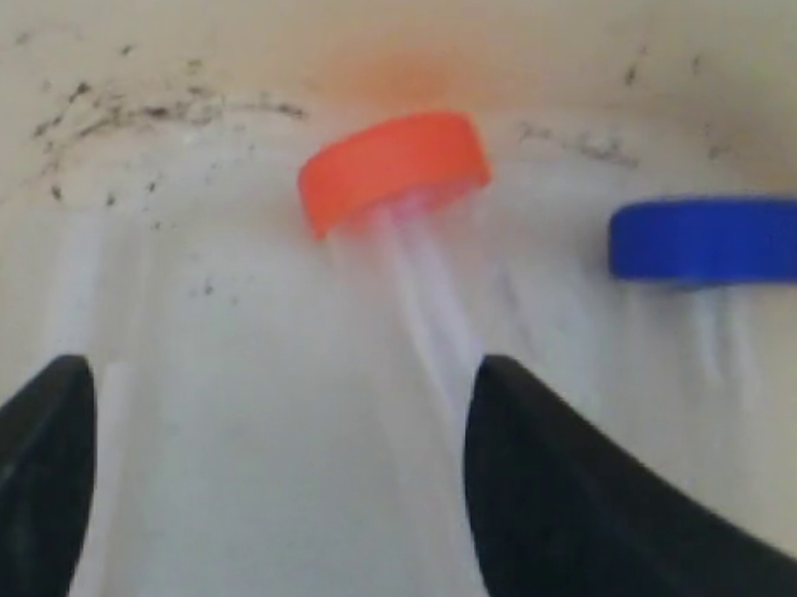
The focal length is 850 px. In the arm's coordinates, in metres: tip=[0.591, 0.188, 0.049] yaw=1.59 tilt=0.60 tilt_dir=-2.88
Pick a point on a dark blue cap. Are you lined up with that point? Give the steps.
Dark blue cap: at (764, 252)
Spot straight below the gripper: (320, 408)
Error right in the image ≈ 0.076 m
Error up in the image ≈ 0.028 m
Image right, in the arm's axes = (cos(yaw), sin(yaw)) = (cos(1.59), sin(1.59)) = (-0.019, 1.000)
Image up, in the arm's axes = (-sin(yaw), cos(yaw)) = (-1.000, -0.019)
Move = error right × image right + error up × image up = 0.076 × (-0.019, 1.000) + 0.028 × (-1.000, -0.019) = (-0.029, 0.075) m
Target = tip + move = (0.591, 0.188) + (-0.029, 0.075) = (0.562, 0.263) m
Distance to move = √((-0.029)² + 0.075²) = 0.080 m
Lined up (within 0.02 m)? 0.080 ≥ 0.02, so no
